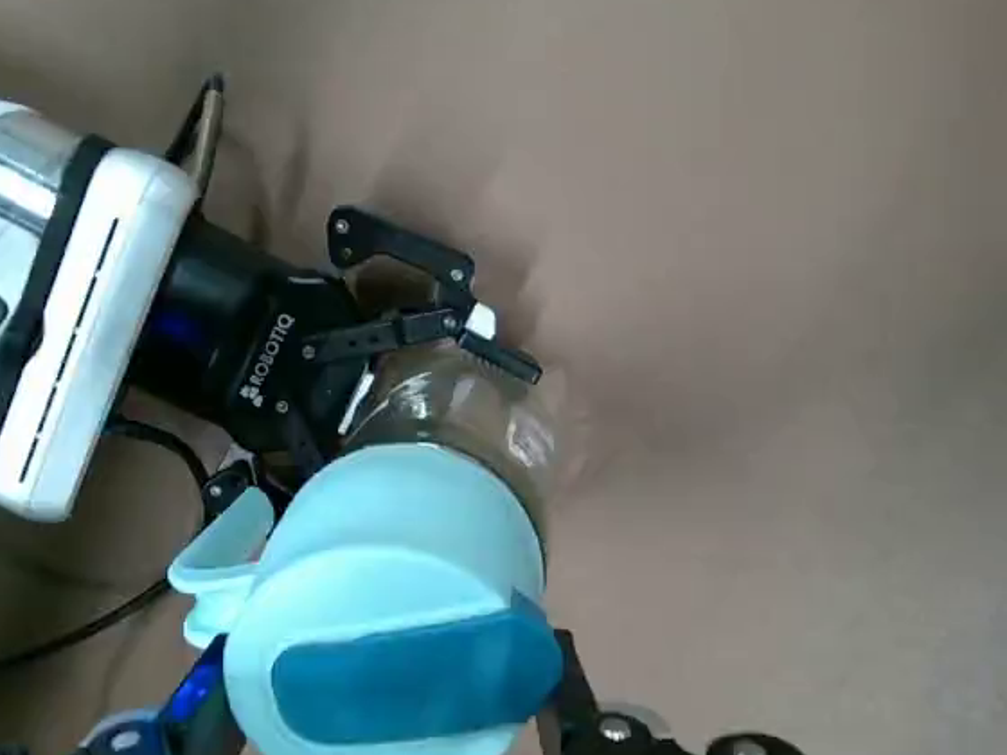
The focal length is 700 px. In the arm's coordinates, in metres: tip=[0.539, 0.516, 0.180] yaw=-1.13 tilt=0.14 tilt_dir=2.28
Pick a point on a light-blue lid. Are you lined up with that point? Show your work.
Light-blue lid: pixel (389, 640)
Spot straight below the gripper: (395, 653)
Error right in the image ≈ 0.005 m
Error up in the image ≈ 0.020 m
Image right, in the arm's axes = (cos(yaw), sin(yaw)) = (cos(-1.13), sin(-1.13)) = (0.427, -0.904)
Image up, in the arm's axes = (-sin(yaw), cos(yaw)) = (0.904, 0.427)
Move = error right × image right + error up × image up = 0.005 × (0.427, -0.904) + 0.020 × (0.904, 0.427) = (0.020, 0.004) m
Target = tip + move = (0.539, 0.516) + (0.020, 0.004) = (0.559, 0.520) m
Length of the move = √(0.020² + 0.004²) = 0.02040 m
Lined up (within 0.02 m)? 0.02040 ≥ 0.02, so no
